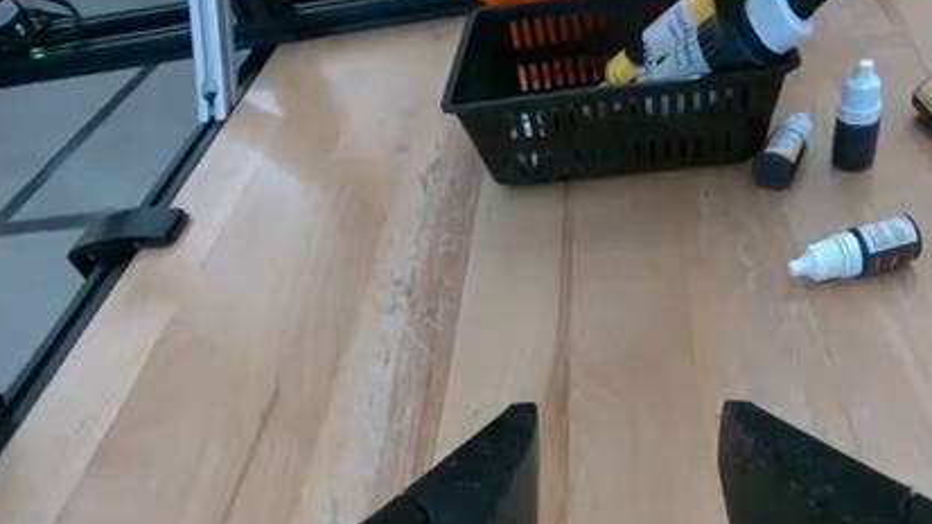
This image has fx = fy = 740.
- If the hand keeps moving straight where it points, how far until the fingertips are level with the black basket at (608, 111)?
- 242 millimetres.
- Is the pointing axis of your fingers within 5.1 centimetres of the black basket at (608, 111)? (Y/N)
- Y.
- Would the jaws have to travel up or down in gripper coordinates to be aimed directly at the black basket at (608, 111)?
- Up.
